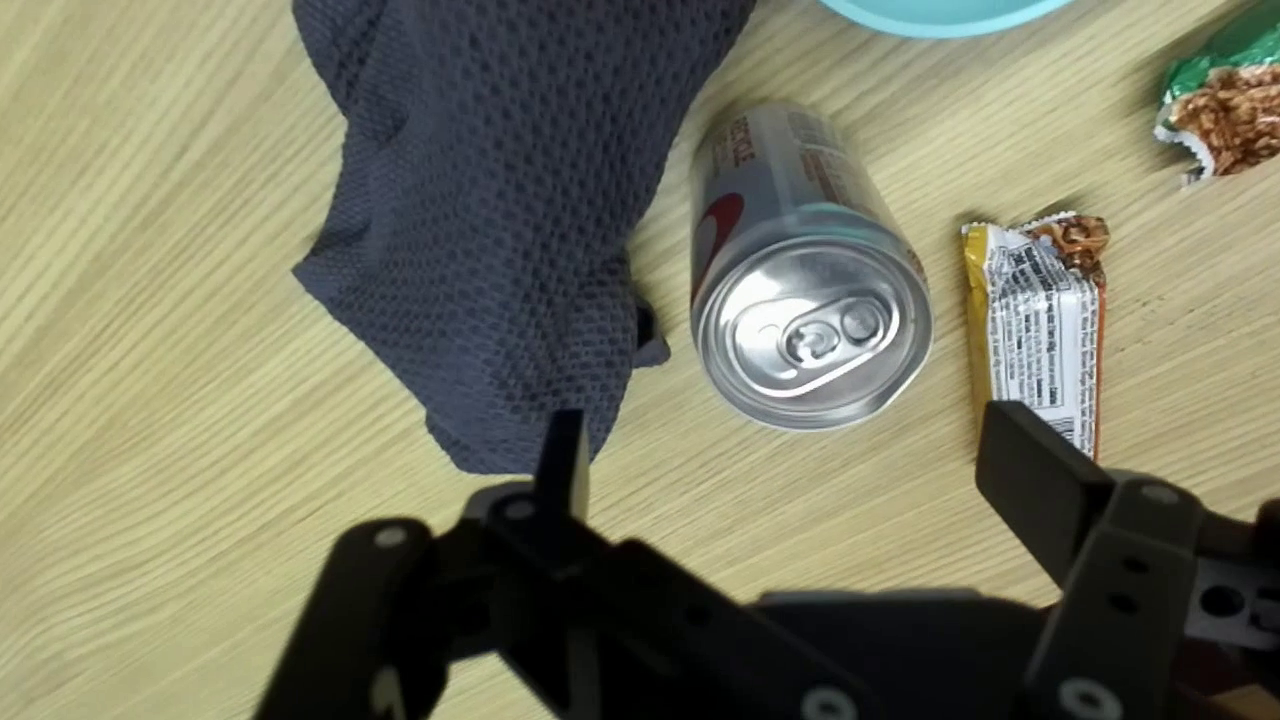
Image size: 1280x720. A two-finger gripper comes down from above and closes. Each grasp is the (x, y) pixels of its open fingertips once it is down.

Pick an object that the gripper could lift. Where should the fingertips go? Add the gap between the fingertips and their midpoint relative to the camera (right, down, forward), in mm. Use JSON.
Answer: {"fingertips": [[658, 320], [948, 233]], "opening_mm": 76, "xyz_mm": [39, -19, 190]}

